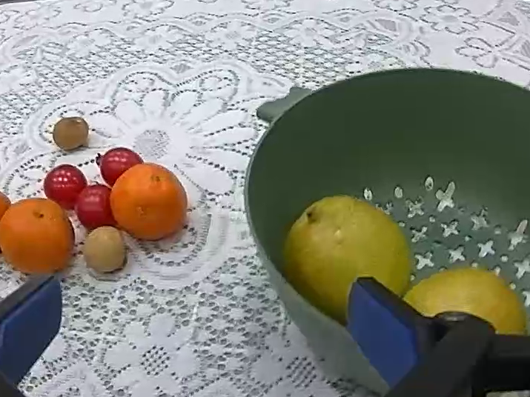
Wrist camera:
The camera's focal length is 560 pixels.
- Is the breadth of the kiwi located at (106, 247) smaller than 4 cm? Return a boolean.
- True
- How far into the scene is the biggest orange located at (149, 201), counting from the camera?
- 32 cm
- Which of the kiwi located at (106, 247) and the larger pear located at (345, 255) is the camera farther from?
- The kiwi
